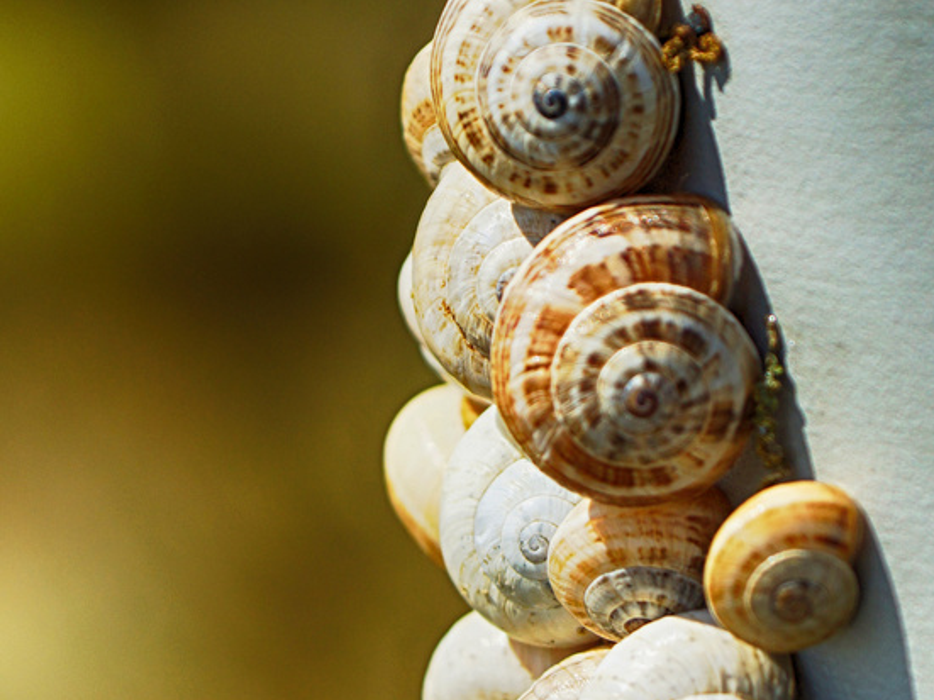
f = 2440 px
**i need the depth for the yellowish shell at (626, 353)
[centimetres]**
13

